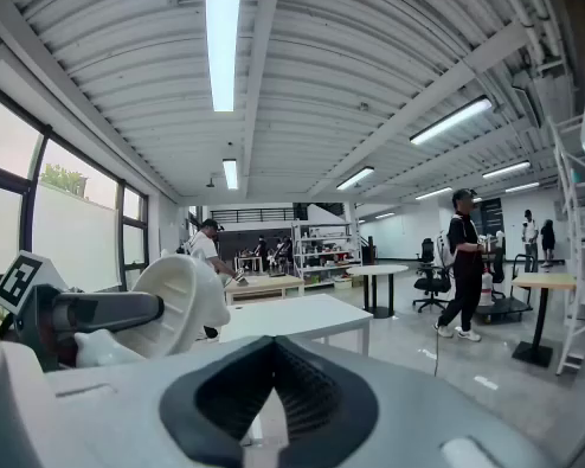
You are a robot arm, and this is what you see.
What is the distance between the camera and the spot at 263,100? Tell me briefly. From the lens, the spot at 263,100 is about 1766 mm away.
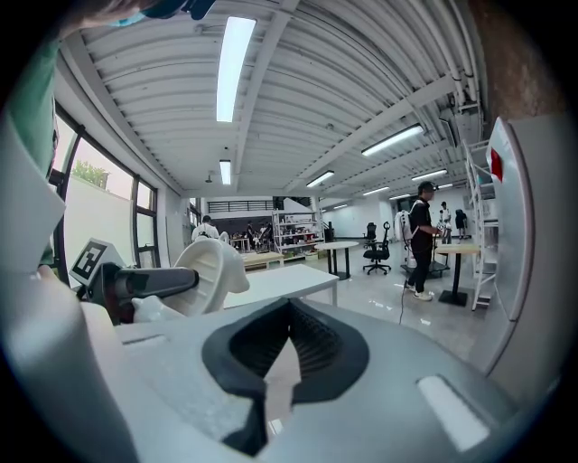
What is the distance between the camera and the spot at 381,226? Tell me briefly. From the lens, the spot at 381,226 is about 4982 mm away.
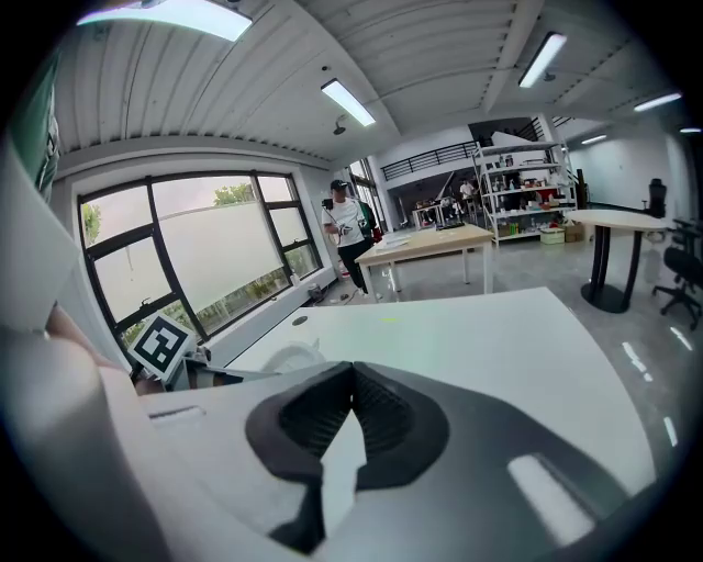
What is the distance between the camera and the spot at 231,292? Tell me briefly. From the lens, the spot at 231,292 is about 1998 mm away.
